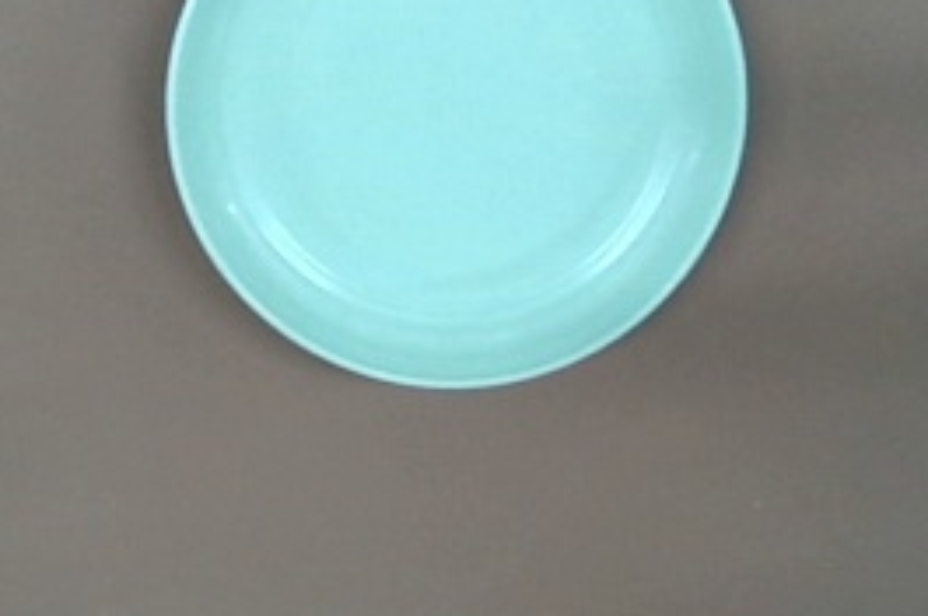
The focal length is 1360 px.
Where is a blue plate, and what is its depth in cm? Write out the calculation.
Pixel: (456, 89)
Opposite edges: (169, 103), (744, 103)
Apparent size = 744 − 169 = 575 px
Real size ≈ 19.8 cm
Distance = focal length × real size ÷ apparent size = 1360 × 19.8 ÷ 575 = 46.8 cm
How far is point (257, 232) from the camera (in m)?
0.49
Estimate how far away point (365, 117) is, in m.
0.48
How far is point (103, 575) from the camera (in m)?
0.54
